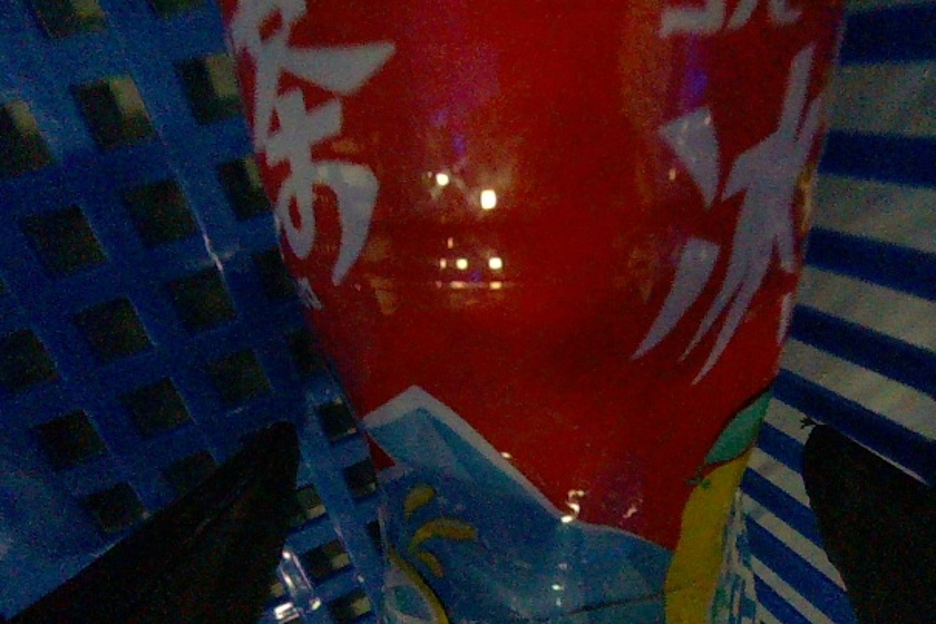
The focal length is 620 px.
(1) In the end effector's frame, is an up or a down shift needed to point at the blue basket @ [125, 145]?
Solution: up
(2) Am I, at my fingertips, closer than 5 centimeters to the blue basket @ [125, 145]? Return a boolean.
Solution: false
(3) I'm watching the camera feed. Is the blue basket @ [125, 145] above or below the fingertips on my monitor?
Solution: above
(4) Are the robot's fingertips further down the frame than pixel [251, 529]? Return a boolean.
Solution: false
